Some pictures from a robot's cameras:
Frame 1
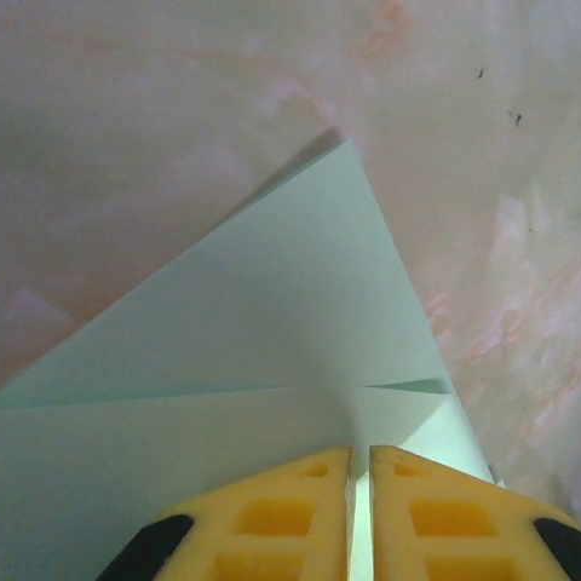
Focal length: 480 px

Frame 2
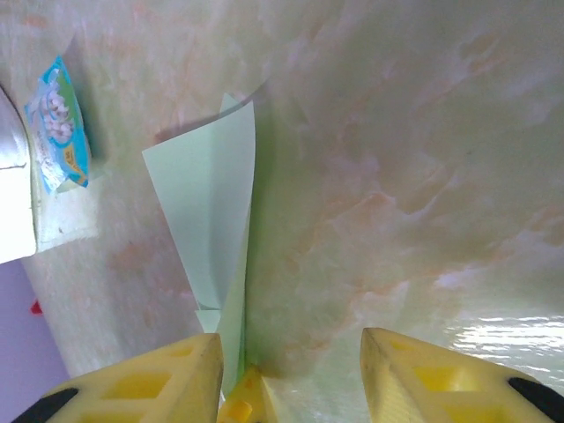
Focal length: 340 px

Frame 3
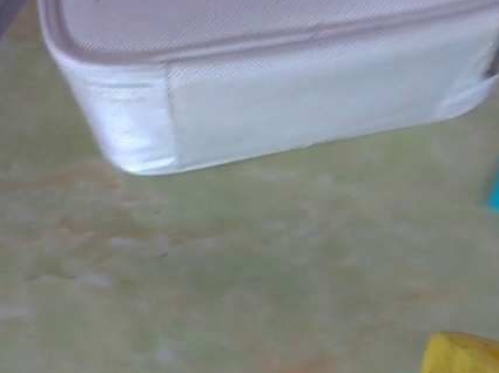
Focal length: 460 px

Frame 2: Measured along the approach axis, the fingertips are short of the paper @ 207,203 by 4.1 inches.
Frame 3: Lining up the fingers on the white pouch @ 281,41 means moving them 1.5 inches to the right and 1.1 inches up.
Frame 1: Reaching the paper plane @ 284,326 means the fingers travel 0.5 inches to the left, 1.2 inches up and 0.2 inches back.
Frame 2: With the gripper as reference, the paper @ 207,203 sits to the left.
